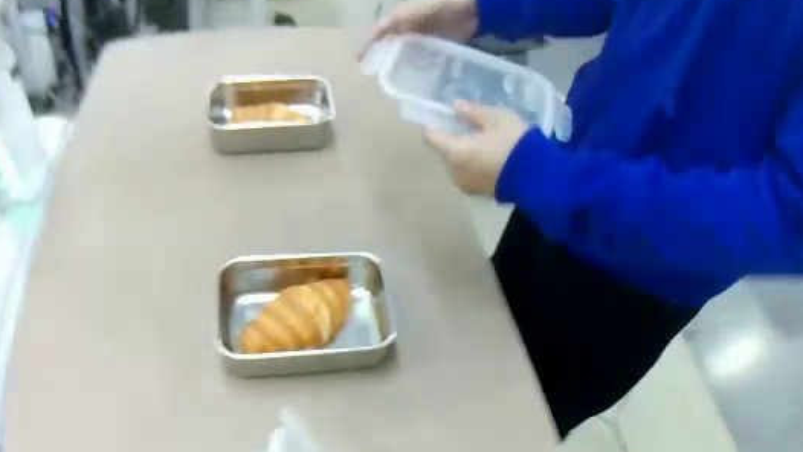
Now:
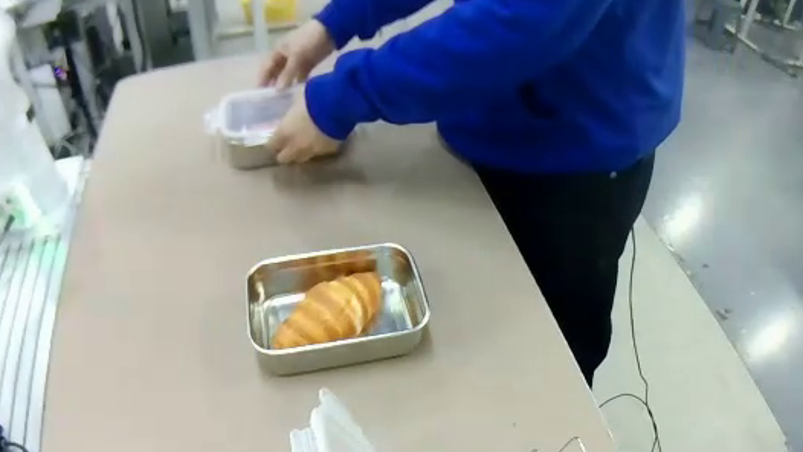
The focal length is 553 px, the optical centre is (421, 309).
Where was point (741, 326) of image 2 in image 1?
[707, 347]
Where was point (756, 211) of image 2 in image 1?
hidden
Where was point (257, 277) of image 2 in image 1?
[228, 273]
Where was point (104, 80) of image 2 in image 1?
[96, 32]
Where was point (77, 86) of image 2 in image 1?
[67, 36]
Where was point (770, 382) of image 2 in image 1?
[733, 405]
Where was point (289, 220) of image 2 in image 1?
[266, 214]
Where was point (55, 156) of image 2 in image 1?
[38, 111]
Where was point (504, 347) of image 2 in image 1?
[470, 369]
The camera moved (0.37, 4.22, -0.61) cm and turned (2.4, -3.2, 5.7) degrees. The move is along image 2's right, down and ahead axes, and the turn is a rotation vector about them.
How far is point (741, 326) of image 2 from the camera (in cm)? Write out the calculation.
Match in image 1: (707, 347)
Lens distortion: too large to triangulate
Estimated depth ~ 181.5 cm
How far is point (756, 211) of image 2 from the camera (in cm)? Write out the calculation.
Match in image 1: hidden, so can't triangulate
Estimated depth ~ 224.7 cm
